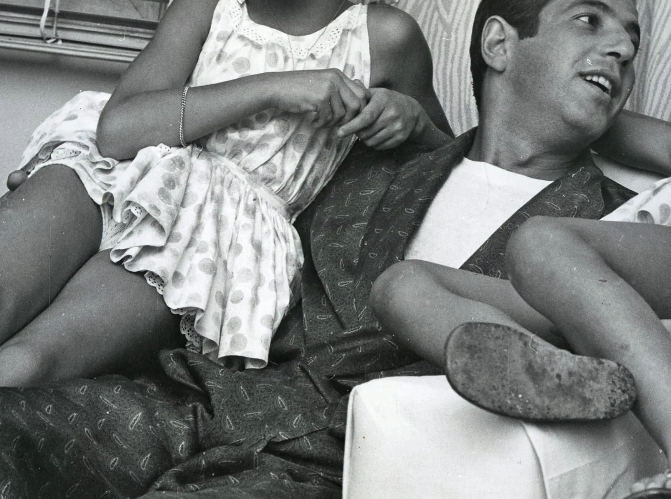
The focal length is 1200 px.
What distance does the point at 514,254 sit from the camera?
1.37 meters

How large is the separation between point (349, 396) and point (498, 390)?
348mm

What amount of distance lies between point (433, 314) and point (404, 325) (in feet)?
0.14

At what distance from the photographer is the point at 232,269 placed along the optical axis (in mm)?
1716

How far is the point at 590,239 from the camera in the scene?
1.38m

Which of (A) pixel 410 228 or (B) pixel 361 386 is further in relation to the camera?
(A) pixel 410 228

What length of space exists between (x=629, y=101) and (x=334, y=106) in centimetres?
63

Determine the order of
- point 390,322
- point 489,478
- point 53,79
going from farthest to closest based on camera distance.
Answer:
point 53,79 → point 390,322 → point 489,478

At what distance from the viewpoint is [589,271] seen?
4.26ft

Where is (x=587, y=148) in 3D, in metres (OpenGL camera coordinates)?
(0.39, 0.16, -1.86)

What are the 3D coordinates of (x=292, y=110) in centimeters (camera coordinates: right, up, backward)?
(-6, 20, -174)

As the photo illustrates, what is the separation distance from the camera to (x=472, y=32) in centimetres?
202

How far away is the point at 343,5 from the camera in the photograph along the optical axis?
1.96 metres

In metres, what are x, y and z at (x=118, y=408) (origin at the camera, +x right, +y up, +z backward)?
(-0.27, -0.20, -1.48)

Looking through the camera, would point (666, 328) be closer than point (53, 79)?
Yes

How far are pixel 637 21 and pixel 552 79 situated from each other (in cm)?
19

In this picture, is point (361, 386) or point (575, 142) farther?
point (575, 142)

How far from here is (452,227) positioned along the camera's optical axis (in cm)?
179

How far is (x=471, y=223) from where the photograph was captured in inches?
70.4

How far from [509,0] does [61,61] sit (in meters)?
0.93

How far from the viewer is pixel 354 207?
5.99 ft

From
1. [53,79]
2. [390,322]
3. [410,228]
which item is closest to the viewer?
[390,322]

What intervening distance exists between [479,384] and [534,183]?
757 mm
